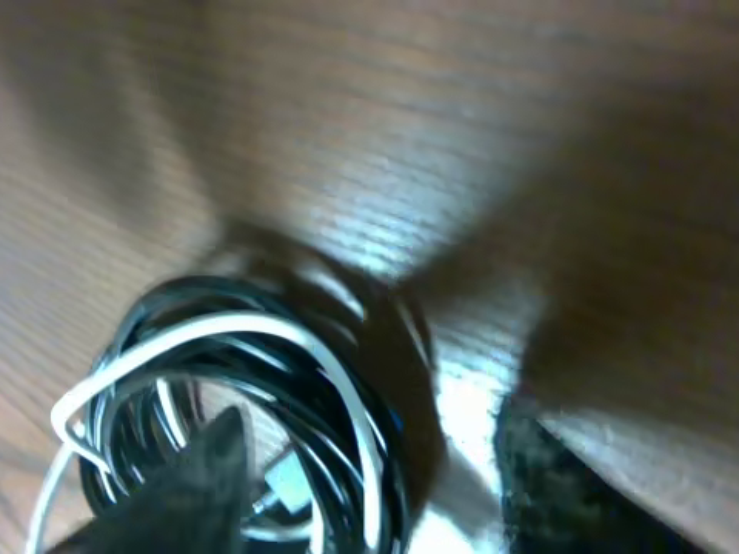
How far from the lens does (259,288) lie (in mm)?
120

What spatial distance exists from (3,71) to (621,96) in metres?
0.16

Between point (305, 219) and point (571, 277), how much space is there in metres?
0.06

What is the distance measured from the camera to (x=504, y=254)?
0.315ft

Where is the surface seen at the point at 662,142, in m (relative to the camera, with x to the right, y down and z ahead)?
(0.047, -0.022, 0.081)

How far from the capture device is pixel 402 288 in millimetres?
107

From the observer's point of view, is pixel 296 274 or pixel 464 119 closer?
pixel 464 119

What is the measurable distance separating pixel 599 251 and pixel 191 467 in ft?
0.25

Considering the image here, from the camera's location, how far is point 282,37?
10.3cm

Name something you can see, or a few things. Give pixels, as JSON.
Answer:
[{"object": "cables", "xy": [334, 387]}]

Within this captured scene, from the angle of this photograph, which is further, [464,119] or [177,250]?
[177,250]

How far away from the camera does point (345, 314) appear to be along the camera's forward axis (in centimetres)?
11.5

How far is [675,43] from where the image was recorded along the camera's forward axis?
7.7 cm

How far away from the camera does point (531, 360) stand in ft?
0.33

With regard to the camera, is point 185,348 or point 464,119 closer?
point 464,119

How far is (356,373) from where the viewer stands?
0.12 metres

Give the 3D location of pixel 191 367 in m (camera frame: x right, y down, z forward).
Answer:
(-0.041, 0.021, 0.115)
